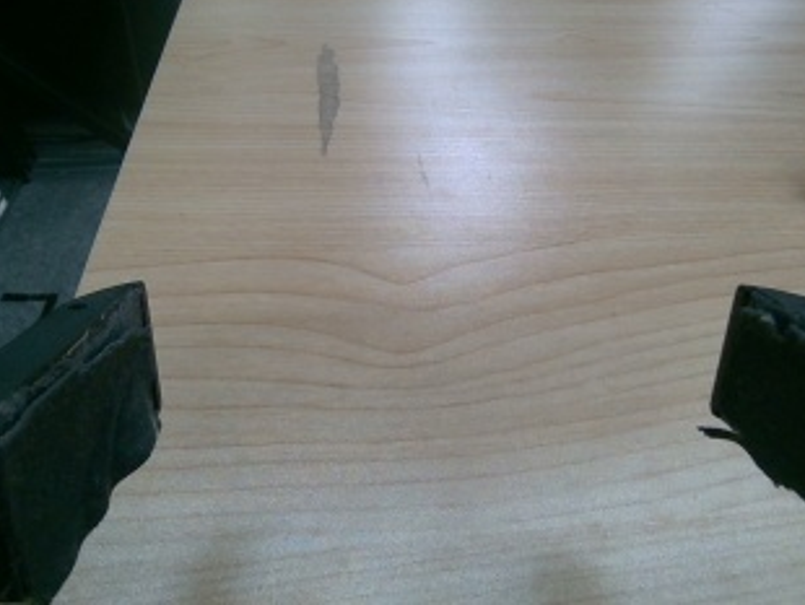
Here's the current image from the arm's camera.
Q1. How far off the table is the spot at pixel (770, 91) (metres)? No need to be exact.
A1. Around 0.00 m

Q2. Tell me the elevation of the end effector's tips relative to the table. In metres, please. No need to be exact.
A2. Around 0.04 m

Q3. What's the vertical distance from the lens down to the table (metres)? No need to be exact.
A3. Around 0.12 m

